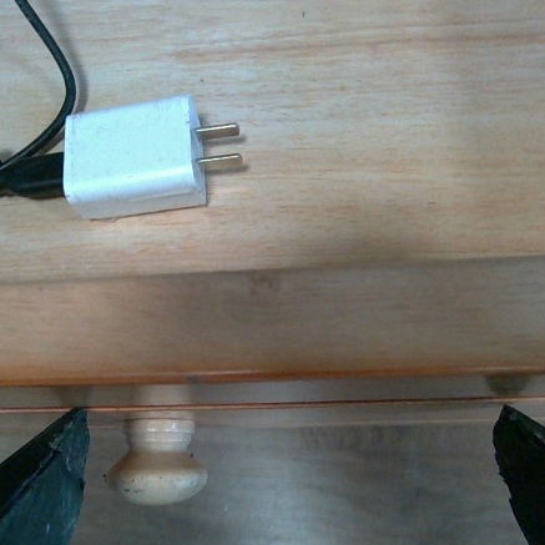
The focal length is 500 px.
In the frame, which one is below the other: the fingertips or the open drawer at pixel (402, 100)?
the fingertips
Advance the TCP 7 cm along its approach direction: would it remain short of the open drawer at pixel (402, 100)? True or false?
true
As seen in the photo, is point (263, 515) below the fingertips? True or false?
true
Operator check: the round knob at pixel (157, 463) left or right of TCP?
left
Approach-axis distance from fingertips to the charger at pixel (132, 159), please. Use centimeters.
~7.1 cm
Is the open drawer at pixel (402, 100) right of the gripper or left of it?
right
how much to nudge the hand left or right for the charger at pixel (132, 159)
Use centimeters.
4.0 cm to the left
